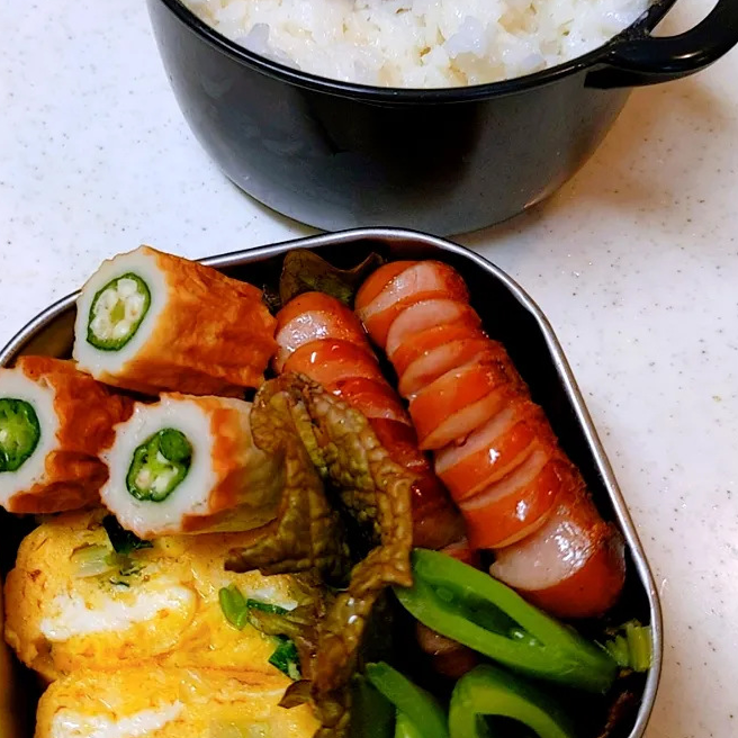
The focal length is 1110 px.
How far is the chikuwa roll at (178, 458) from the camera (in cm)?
22.1
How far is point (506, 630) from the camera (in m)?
0.21
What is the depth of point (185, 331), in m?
0.23
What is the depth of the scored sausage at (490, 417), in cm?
23.4
